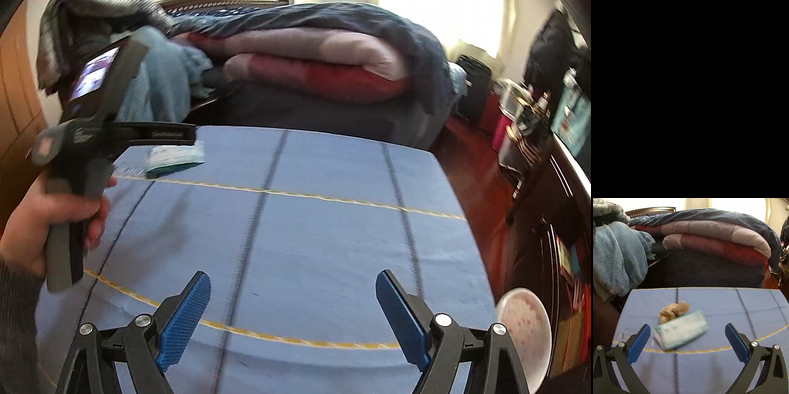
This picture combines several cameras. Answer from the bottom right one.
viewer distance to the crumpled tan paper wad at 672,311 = 6 in
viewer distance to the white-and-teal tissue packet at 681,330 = 6 in
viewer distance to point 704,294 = 9 in
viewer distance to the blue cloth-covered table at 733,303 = 8 in
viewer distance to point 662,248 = 19 in
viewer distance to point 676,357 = 5 in
